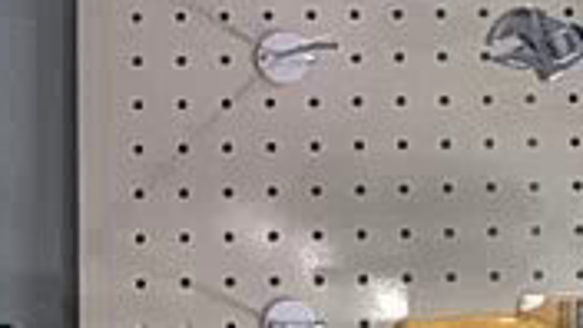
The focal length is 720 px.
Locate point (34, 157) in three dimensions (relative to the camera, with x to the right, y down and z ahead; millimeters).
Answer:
(-178, -3, 478)

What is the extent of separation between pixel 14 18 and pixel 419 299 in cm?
33.3

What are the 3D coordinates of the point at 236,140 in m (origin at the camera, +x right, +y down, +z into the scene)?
(-0.037, -0.015, 0.477)

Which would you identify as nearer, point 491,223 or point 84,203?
point 84,203

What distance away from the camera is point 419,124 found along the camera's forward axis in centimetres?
50.3

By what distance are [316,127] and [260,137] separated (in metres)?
0.038

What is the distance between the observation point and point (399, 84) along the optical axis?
499 millimetres

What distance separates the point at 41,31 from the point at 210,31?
0.120 m

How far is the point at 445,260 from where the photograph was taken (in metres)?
0.509

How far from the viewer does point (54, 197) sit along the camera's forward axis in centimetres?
48.2

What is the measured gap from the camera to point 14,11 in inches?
18.58

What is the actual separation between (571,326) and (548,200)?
10.8 cm

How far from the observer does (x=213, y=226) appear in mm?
475

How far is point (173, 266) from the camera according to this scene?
1.541 ft

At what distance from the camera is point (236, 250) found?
0.478 meters

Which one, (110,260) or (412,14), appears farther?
(412,14)

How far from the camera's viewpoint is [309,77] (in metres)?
0.486

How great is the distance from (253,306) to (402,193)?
12.3 cm

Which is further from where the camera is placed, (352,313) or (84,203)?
(352,313)

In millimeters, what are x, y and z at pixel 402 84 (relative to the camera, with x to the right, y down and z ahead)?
(71, -54, 500)

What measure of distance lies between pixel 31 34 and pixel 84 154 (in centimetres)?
9.8
